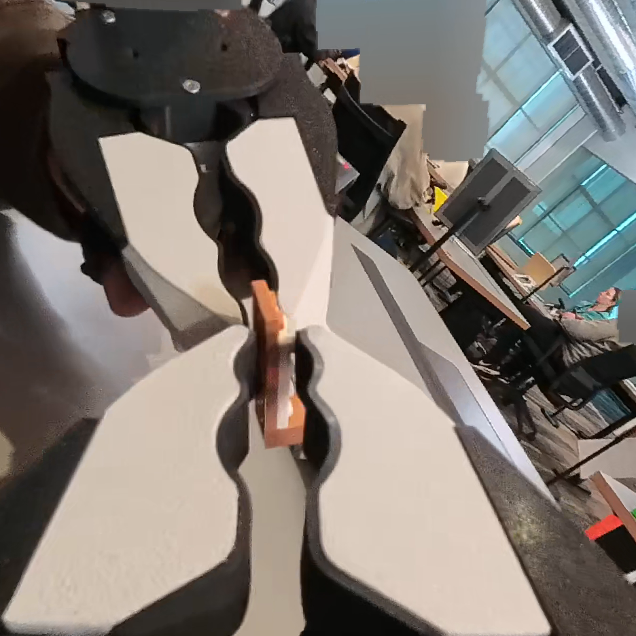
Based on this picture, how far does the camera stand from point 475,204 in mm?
2103

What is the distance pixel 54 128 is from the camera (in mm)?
170

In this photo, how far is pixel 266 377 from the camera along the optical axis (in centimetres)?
13.1

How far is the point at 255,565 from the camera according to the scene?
0.770 feet

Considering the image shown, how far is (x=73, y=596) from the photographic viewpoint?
0.061m

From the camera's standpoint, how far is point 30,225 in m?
0.295

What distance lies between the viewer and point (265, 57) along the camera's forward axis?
0.199 m

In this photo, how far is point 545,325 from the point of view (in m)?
4.158
